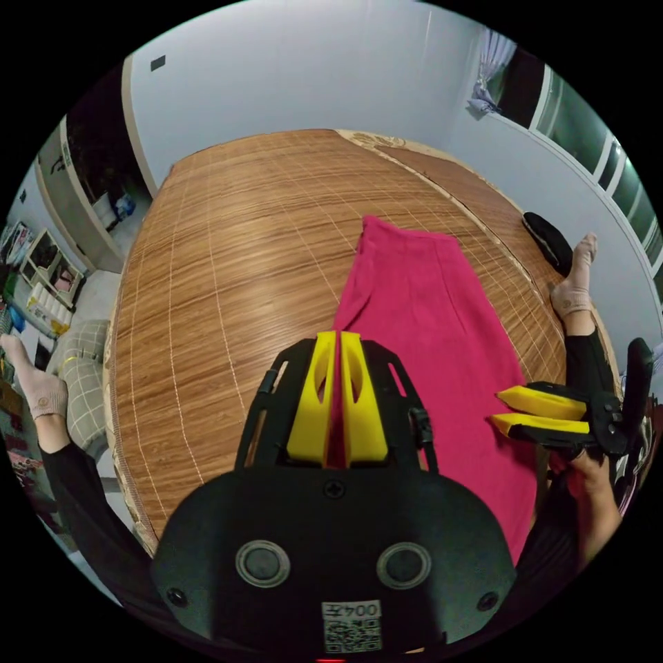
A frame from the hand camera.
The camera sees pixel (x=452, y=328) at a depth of 29.0 centimetres.
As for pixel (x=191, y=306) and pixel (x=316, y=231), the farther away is pixel (x=316, y=231).
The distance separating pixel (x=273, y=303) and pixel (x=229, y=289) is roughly 8.4 centimetres.
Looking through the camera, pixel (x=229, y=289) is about 29.0 centimetres away.
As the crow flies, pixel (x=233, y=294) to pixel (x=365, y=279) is 21.6 centimetres.
